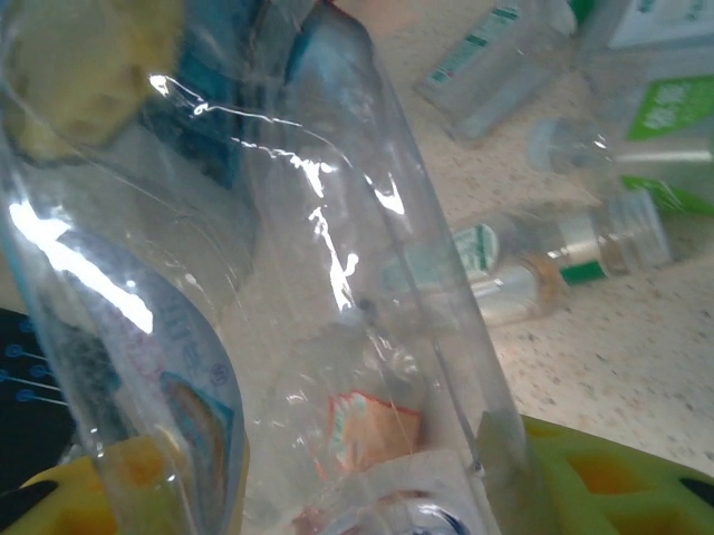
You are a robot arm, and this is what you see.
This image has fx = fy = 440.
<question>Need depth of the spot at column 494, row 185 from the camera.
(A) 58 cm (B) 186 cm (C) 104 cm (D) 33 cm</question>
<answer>D</answer>
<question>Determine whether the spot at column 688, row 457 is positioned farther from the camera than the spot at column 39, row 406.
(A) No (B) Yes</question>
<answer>A</answer>
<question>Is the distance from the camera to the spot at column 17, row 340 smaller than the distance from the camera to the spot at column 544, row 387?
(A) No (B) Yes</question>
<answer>A</answer>
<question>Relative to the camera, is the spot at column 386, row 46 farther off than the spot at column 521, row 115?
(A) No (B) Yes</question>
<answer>B</answer>
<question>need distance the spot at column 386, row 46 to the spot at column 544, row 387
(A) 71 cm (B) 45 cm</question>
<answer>B</answer>
